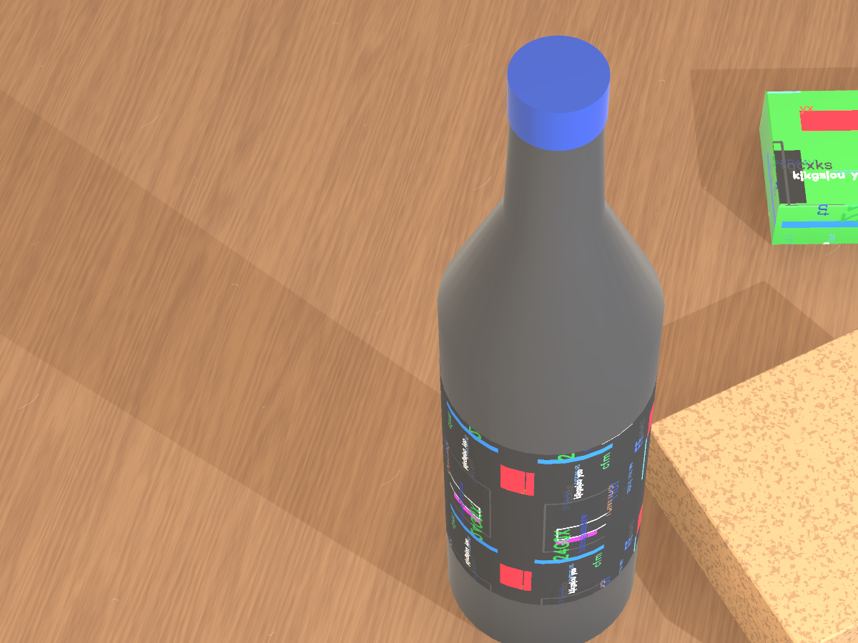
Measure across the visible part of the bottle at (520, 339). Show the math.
Real span ≈ 7.3 cm
Endpoints: (439, 339), (660, 339)
Span in pixels = 660 - 439 = 221 px
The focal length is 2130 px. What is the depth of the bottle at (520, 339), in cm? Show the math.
Distance = focal length · real span / span in pixels = 2130 · 7.3 / 221 = 70.4 cm
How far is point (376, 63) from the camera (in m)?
1.025
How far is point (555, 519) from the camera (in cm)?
75.8
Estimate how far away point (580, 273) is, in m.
0.669
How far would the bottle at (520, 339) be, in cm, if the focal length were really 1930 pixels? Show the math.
Distance = focal length · real span / span in pixels = 1930 · 7.3 / 221 = 63.8 cm
